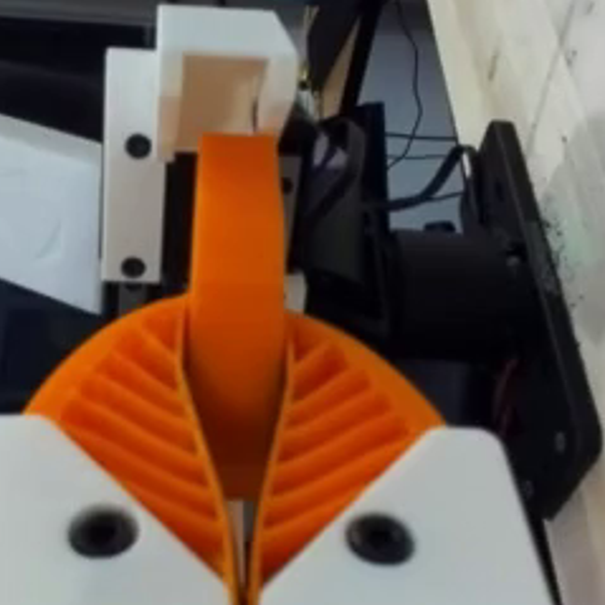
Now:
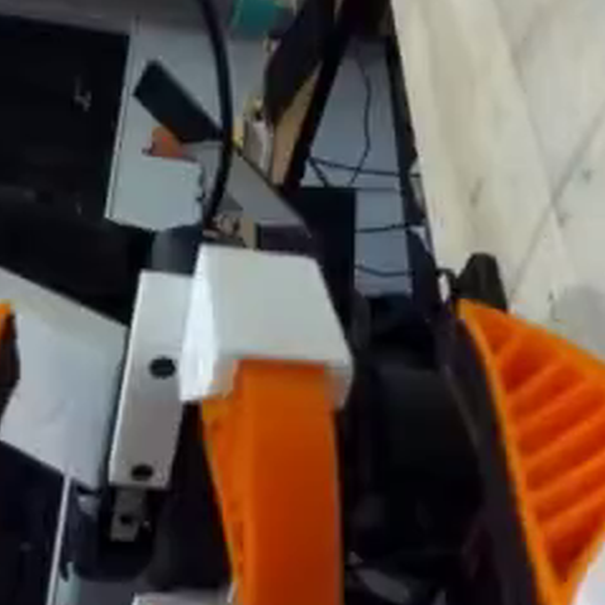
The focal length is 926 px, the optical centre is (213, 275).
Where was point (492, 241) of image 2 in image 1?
[508, 107]
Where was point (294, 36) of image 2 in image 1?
out of view
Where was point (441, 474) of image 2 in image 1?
[462, 324]
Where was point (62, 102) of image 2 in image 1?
hidden
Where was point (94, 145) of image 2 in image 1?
hidden
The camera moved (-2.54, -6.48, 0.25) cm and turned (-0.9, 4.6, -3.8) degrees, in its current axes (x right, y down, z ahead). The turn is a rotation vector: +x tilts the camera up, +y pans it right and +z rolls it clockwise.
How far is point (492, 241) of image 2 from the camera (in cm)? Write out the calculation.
Match in image 1: (508, 107)
Lens distortion: small
With the camera's turn undone = (508, 107) rotated by (0.9, -4.6, 3.8) degrees = (439, 113)
Disparity in y = 113 - 241 = -128 px
Pixels from centre = 113 - 275 = -162 px
Depth = (focal length · move down - pixels from centre · move ahead) / disparity = (926 · (-6.48) - (-162) · 0.25) / (-128) = (-6000.48 - (-40.5)) / (-128) = -5959.98 / (-128) = 46.6 cm
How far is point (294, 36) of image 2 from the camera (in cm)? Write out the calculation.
Match in image 1: out of view, so can't triangulate
Depth ≈ 129.7 cm
